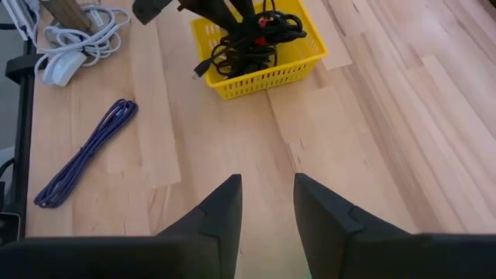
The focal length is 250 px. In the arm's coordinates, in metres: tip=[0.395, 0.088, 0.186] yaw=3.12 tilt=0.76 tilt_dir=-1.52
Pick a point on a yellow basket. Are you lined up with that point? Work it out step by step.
Yellow basket: at (291, 54)
Going straight down, the gripper lands at: (267, 223)
Gap right in the picture ≈ 0.043 m
Gap up in the picture ≈ 0.233 m
Picture right, in the arm's axes = (cos(yaw), sin(yaw)) = (cos(3.12), sin(3.12)) = (-1.000, 0.022)
Picture up, in the arm's axes = (-sin(yaw), cos(yaw)) = (-0.022, -1.000)
Move = gap right × picture right + gap up × picture up = 0.043 × (-1.000, 0.022) + 0.233 × (-0.022, -1.000) = (-0.048, -0.232) m
New position = tip + move = (0.395, 0.088) + (-0.048, -0.232) = (0.347, -0.144) m
Distance to move = √((-0.048)² + (-0.232)²) = 0.237 m
Lined up (within 0.02 m)? 0.237 ≥ 0.02, so no
